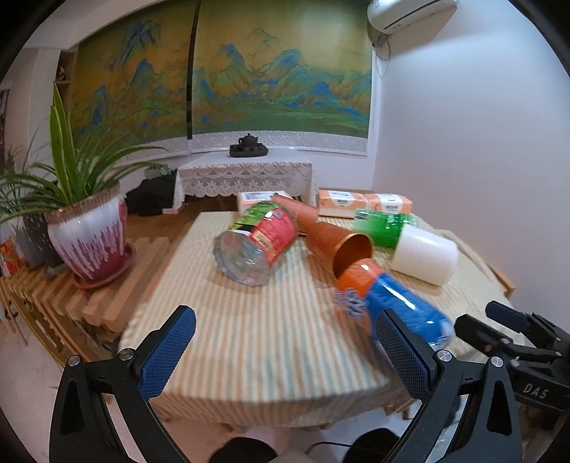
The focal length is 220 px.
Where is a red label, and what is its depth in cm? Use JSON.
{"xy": [274, 233], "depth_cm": 26.7}
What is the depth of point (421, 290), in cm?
27.4
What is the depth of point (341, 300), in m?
0.21
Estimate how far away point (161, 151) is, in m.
1.52
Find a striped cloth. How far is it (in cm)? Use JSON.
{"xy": [274, 354], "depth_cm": 19.2}
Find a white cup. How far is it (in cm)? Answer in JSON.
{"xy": [426, 256], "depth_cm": 26.0}
